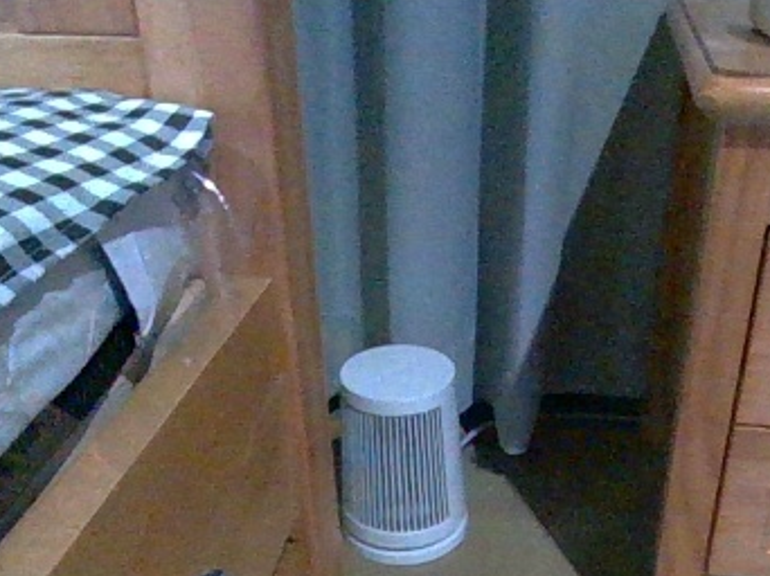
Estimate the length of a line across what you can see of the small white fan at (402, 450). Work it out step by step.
Actual size ≈ 22.0 cm
Edge pixels: (401, 344), (405, 563)
Size in the image = √((405 − 401)² + (563 − 344)²) = 219 px
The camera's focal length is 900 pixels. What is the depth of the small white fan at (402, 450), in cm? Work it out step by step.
Depth = focal length × actual size ÷ size in the image = 900 × 22.0 ÷ 219 = 90.4 cm
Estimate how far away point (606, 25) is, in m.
0.844
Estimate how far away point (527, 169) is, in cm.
88.2
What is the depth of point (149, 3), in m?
0.426
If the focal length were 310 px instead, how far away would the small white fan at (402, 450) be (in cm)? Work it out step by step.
Depth = focal length × actual size ÷ size in the image = 310 × 22.0 ÷ 219 = 31.1 cm
